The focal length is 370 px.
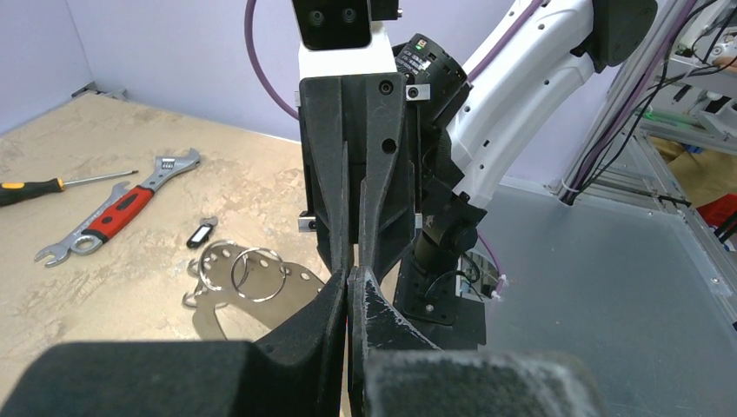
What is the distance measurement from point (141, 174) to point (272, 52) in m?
0.32

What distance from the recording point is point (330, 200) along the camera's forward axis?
0.18m

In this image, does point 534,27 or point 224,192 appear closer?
point 534,27

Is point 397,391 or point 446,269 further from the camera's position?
point 446,269

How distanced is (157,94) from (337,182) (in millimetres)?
810

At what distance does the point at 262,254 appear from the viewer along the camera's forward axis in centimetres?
52.5

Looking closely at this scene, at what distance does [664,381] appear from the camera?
1.529ft

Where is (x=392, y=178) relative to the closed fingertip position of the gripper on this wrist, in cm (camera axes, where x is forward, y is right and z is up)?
(5.7, 1.8, 4.2)

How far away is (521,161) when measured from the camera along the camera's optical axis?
0.74 meters

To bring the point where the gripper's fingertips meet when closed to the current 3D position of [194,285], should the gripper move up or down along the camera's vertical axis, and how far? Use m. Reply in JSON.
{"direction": "down", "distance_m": 0.069}

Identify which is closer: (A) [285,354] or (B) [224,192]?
(A) [285,354]

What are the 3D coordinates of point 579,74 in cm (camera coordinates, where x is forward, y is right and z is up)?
(36.5, 20.2, 13.6)

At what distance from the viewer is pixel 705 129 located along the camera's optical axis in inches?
40.27

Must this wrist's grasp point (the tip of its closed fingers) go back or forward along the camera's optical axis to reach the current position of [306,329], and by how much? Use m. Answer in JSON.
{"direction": "back", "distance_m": 0.060}

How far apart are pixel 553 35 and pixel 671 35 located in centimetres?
36.3

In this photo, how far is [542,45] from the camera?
330 mm

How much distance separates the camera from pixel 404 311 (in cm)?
48.4

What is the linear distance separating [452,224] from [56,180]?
0.57m

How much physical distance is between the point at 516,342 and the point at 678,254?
0.42 meters

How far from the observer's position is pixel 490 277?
0.55m

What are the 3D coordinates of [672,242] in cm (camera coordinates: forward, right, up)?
(68.6, 55.4, -5.8)

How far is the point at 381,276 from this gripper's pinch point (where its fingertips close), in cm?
3.7

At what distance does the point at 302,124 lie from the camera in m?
0.21

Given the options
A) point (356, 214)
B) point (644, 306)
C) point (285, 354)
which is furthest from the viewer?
point (644, 306)

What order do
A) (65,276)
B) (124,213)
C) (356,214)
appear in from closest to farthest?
(356,214) < (65,276) < (124,213)

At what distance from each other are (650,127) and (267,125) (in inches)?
40.56

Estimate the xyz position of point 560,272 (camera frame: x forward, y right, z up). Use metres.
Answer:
(0.582, 0.291, -0.095)
